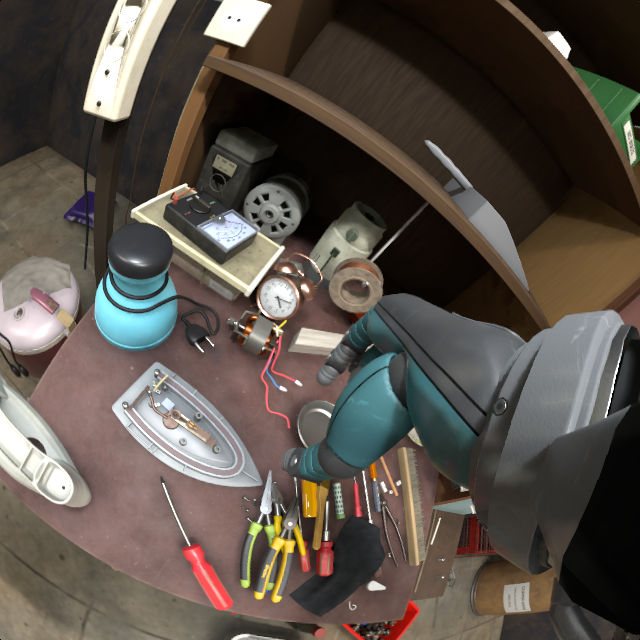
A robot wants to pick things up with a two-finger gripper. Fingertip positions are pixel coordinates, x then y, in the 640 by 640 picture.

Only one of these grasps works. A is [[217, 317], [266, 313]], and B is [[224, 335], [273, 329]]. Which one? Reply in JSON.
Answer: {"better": "B", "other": "slips"}

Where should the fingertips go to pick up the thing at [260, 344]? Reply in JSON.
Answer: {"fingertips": [[227, 344], [274, 331]]}

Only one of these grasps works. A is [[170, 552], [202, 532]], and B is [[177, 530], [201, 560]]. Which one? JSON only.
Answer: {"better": "A", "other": "too_narrow"}

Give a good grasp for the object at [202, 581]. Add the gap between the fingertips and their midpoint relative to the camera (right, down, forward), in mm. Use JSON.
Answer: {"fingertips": [[171, 551], [206, 539]], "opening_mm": 44, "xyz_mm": [-143, 247, 201]}

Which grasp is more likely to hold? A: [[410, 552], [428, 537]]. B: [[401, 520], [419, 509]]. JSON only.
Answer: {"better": "B", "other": "finger_hits_object"}

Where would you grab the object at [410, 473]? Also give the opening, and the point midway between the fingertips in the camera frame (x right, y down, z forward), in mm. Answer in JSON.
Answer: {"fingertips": [[394, 501], [422, 499]], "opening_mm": 77, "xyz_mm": [158, 318, 389]}

